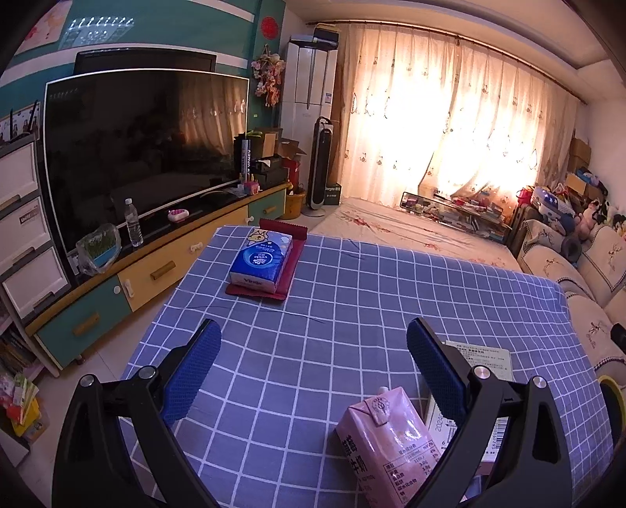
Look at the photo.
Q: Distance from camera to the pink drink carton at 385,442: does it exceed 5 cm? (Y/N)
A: Y
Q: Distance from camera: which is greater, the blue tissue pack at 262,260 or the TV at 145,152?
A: TV
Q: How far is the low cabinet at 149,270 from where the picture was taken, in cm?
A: 95.3
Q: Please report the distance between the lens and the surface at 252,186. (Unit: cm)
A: 157.7
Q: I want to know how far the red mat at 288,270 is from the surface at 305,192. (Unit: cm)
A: 203.0
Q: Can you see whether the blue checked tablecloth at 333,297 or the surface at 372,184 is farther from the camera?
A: surface at 372,184
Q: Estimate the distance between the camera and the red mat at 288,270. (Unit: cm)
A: 27.8
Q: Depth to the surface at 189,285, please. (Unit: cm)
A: 25.0
